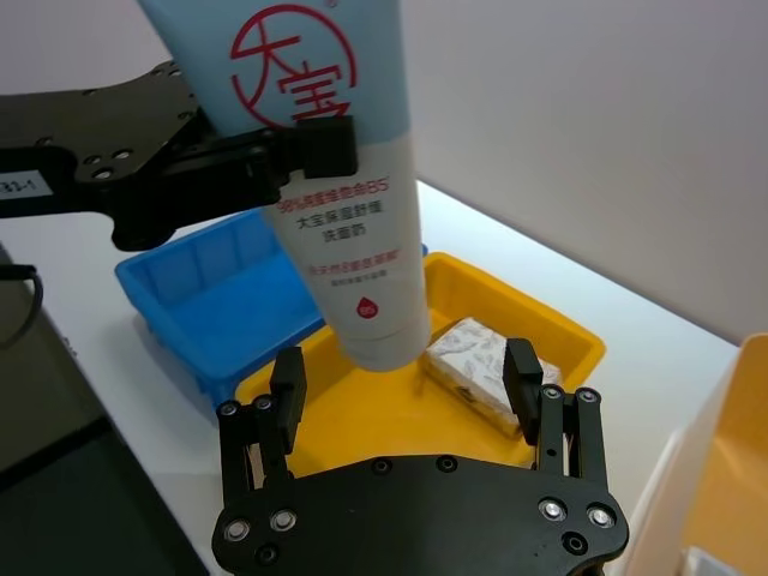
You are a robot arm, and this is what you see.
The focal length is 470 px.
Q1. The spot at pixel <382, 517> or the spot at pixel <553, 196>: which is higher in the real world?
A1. The spot at pixel <382, 517>.

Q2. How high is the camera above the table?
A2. 34.7 cm.

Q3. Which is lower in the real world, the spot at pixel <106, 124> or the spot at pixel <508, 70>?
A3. The spot at pixel <508, 70>.

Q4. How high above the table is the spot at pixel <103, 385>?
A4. 0.0 cm.

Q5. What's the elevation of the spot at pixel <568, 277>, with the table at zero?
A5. 0.0 cm.

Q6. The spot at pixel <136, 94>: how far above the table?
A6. 28.1 cm.

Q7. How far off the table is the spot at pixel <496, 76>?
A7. 16.9 cm.

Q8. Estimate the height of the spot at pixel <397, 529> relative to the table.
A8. 25.2 cm.

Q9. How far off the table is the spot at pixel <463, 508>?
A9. 25.2 cm.

